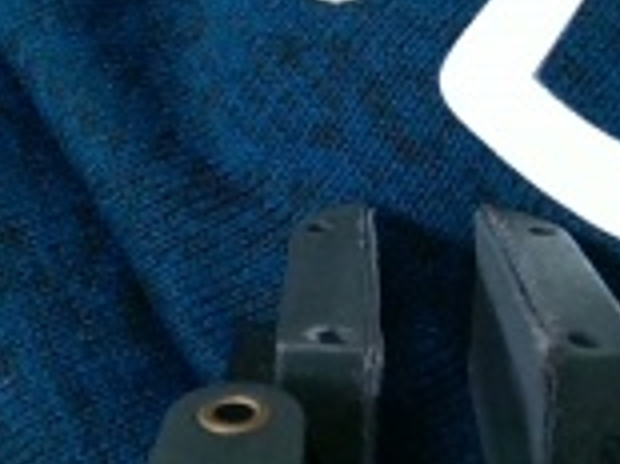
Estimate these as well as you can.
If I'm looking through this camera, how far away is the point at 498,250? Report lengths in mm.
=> Seen from the camera, the point at 498,250 lies at a depth of 90 mm.
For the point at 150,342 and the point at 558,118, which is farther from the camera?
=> Between the point at 150,342 and the point at 558,118, the more distant from the lens is the point at 150,342.
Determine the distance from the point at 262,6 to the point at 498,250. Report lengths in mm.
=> Measured point to point, the point at 262,6 and the point at 498,250 are 81 mm apart.
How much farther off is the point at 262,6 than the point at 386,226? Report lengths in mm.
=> The depth offset of the point at 262,6 relative to the point at 386,226 is 36 mm.
